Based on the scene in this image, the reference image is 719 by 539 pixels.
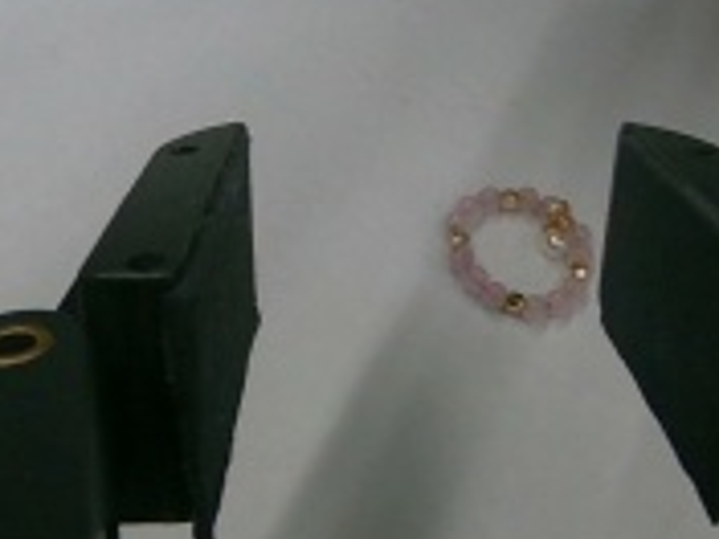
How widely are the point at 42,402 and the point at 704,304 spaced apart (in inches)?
2.29

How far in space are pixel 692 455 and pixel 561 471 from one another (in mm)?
54

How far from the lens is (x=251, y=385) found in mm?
141

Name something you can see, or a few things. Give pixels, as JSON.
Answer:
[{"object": "ring", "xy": [516, 255]}]

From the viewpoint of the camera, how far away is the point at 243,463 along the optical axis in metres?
0.134

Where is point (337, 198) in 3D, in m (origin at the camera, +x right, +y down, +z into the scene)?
(-0.004, -0.013, 0.163)

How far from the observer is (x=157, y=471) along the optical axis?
81 millimetres

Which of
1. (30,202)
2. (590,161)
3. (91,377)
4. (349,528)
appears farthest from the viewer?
(590,161)

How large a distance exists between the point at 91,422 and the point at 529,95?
0.450 ft

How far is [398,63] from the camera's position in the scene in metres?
0.183

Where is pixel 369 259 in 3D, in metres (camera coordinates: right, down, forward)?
(0.002, -0.002, 0.157)

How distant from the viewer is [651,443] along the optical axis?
0.144m

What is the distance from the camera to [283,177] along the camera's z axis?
6.44 inches

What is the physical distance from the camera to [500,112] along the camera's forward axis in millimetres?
179

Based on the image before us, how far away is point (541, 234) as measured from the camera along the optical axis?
163mm

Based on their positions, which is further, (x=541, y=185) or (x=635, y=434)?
(x=541, y=185)

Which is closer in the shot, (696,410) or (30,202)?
(696,410)

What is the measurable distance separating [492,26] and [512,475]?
3.97 inches
